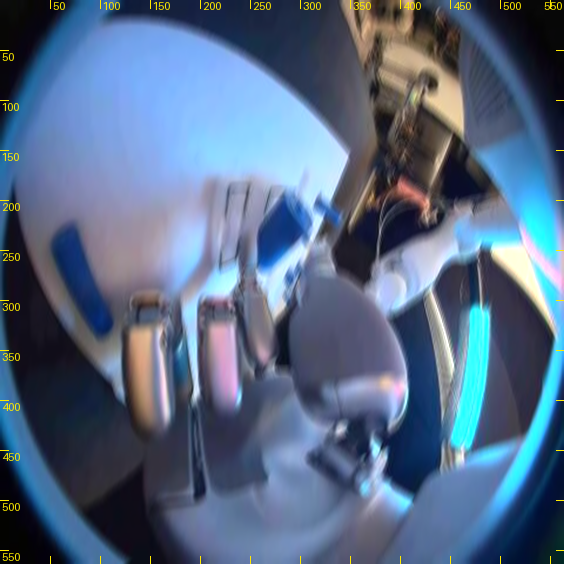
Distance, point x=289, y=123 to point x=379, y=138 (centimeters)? 52.9 cm
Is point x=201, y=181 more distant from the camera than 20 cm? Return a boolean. False
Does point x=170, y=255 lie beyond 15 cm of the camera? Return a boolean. False
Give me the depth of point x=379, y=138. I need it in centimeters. 39.0 cm
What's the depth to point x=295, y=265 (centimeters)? 30.8 cm
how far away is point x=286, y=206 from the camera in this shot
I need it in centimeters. 11.1 cm
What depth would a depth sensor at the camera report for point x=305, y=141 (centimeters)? 13.8 cm
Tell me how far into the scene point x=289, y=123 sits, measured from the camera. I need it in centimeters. 10.9 cm
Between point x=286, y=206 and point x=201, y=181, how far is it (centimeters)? 6.0 cm
